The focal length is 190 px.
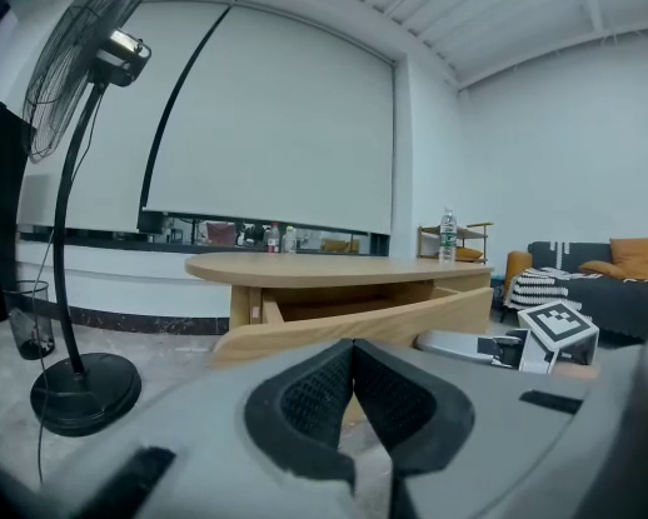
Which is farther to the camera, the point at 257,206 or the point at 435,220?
the point at 435,220

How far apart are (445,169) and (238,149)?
70.60 inches

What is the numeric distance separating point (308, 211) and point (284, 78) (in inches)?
41.47

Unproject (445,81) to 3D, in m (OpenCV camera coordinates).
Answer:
(1.453, -2.250, 1.488)

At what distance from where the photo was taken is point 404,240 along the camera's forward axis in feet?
4.651

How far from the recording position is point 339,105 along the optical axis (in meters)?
1.244

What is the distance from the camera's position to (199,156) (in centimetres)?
95.9

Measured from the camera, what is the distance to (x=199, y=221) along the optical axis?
3.743 ft

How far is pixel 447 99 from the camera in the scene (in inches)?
58.85

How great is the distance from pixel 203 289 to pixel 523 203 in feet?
8.805

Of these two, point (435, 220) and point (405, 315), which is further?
point (435, 220)

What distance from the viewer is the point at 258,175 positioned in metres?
1.105

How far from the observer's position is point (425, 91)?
134.7 centimetres

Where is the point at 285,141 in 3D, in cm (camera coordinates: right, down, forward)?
(-27.4, -78.0, 113.9)

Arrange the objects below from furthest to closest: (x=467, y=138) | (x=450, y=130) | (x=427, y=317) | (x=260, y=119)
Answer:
(x=467, y=138) → (x=450, y=130) → (x=260, y=119) → (x=427, y=317)

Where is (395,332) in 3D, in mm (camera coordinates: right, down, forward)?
(67, 70, 166)

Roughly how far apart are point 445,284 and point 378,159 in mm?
1381

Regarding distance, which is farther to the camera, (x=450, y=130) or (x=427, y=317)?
(x=450, y=130)

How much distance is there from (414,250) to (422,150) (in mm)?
897

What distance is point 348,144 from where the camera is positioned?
1308 millimetres

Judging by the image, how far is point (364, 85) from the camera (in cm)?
130.6

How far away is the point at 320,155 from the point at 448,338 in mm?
1365

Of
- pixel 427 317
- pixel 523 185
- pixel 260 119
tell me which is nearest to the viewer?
pixel 427 317
